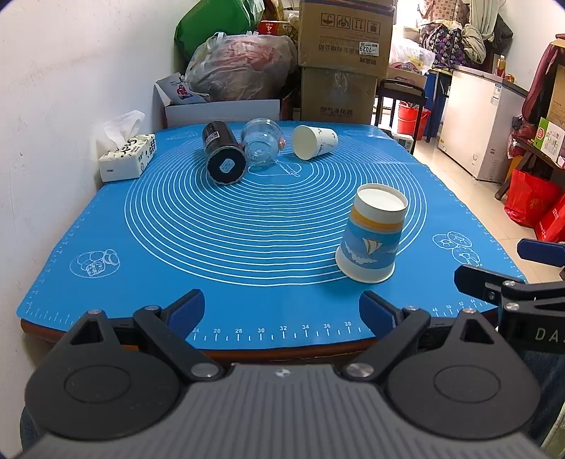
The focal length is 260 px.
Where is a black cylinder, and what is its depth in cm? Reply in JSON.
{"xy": [226, 163], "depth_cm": 40.4}
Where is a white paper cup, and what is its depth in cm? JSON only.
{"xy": [310, 142], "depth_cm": 48.4}
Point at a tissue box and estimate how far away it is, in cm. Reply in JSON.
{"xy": [128, 161], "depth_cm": 42.3}
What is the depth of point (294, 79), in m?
0.837
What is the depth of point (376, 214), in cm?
22.7
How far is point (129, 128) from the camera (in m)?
0.449
